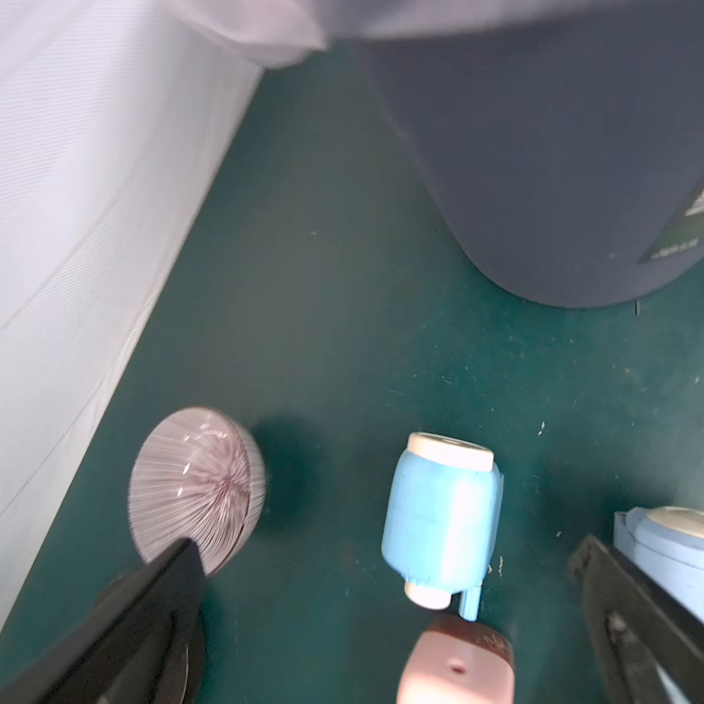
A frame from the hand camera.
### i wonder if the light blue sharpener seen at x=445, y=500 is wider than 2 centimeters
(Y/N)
Y.

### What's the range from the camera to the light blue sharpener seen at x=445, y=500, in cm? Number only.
20.2

